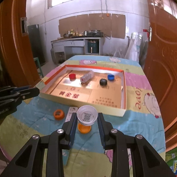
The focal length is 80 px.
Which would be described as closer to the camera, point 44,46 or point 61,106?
point 61,106

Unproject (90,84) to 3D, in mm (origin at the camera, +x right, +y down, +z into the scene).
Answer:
(9, -14, 317)

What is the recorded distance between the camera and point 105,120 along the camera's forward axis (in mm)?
201

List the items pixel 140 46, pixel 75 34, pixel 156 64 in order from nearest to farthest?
pixel 156 64 < pixel 140 46 < pixel 75 34

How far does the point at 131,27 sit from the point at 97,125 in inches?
87.55

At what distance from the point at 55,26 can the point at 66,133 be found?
282.4 cm

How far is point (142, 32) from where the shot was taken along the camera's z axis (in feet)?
4.461

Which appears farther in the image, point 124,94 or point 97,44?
point 97,44

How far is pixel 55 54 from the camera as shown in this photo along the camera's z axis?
1.932 m

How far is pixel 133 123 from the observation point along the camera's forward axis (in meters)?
0.184

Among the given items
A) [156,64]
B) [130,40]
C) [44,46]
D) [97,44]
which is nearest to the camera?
[156,64]

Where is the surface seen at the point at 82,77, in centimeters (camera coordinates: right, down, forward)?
(-2.4, -4.2, 32.0)

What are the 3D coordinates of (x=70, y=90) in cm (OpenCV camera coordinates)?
(-6.4, 0.7, 30.0)

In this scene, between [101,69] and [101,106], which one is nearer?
[101,106]

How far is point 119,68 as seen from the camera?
1.469ft

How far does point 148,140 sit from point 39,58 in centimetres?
305.6

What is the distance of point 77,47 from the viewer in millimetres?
1921

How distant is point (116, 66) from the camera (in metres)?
0.470

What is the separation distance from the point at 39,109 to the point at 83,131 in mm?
165

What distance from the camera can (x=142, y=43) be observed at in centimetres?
118.6

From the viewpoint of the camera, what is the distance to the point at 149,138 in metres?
0.143

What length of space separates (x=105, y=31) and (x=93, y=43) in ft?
1.772

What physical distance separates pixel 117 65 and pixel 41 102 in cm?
44.5
